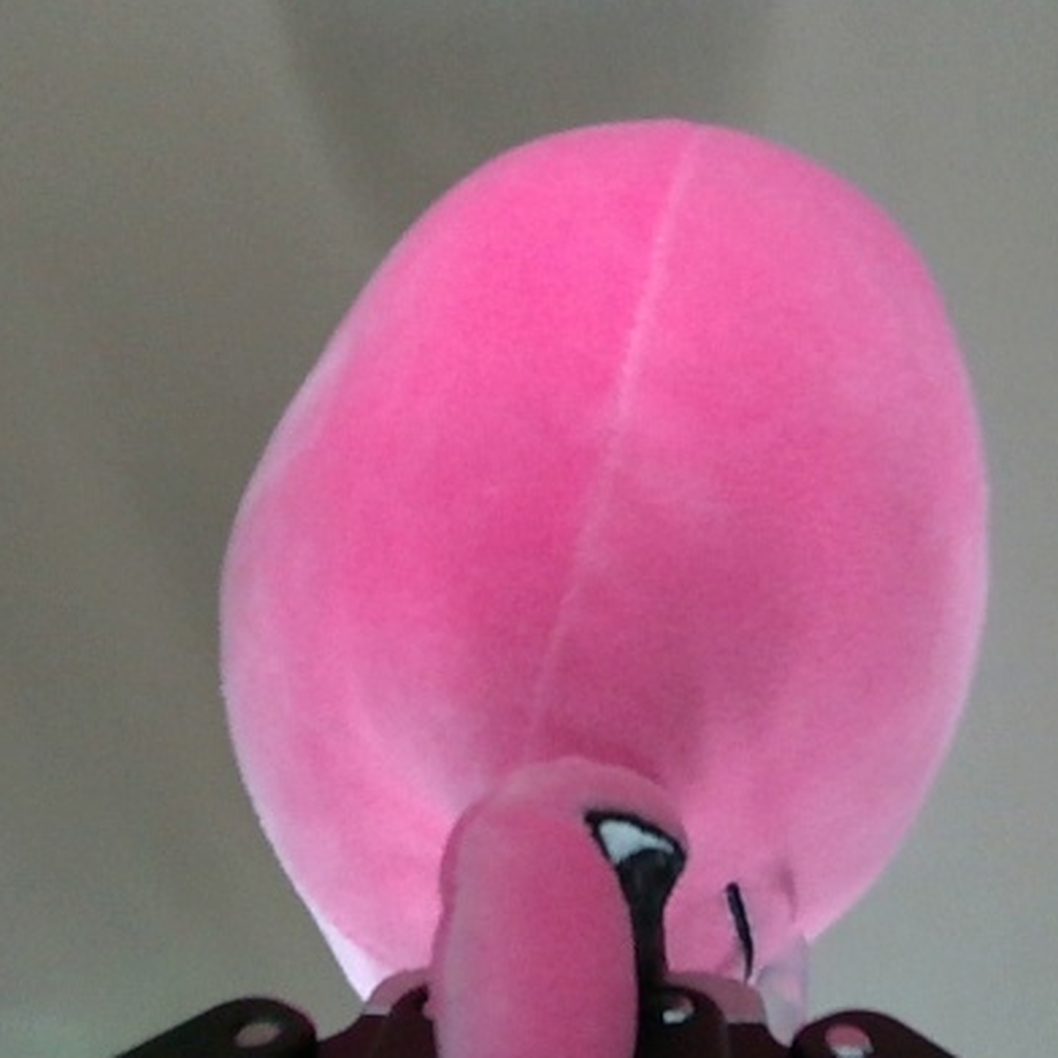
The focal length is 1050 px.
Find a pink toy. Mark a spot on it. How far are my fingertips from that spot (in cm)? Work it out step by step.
Where the fingertips would meet: pixel (583, 976), depth ≈ 16.4 cm
Pink toy: pixel (607, 534), depth ≈ 15.2 cm
Ahead = object depth − fingertip depth = 15.2 − 16.4 = -1.2 cm
Right of the fingertips ≈ 0.4 cm
Down from the fingertips ≈ -6.9 cm
Distance = √(ahead² + right² + down²) = √((-1.2)² + 0.4² + (-6.9)²) = 7.0 cm
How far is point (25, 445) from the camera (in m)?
0.431
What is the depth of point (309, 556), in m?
0.153
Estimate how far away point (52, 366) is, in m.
0.413
